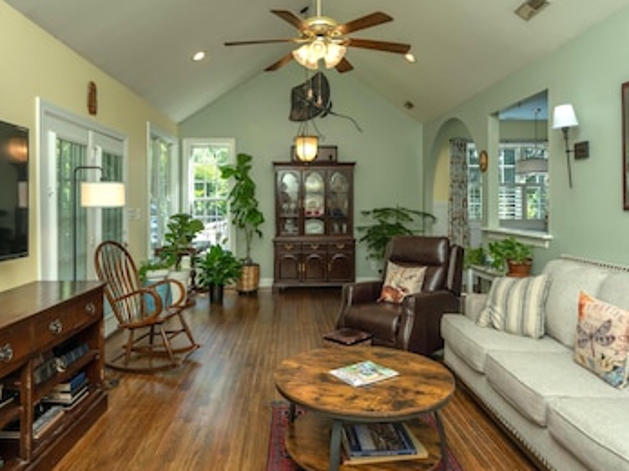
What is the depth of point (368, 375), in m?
2.49
